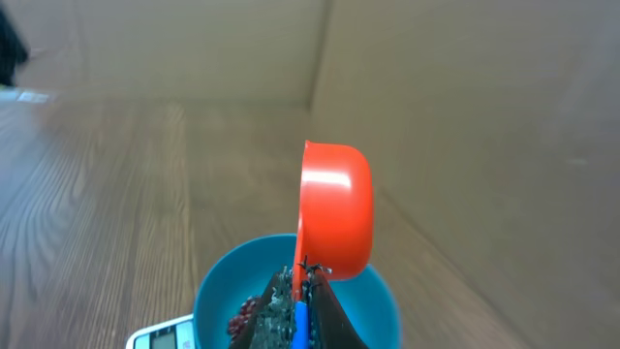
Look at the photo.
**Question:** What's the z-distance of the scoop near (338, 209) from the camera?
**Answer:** Roughly 12.1 centimeters from the viewpoint.

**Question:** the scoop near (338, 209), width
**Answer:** 3.0 centimeters wide.

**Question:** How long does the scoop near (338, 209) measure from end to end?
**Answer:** Best guess, 5.7 centimeters.

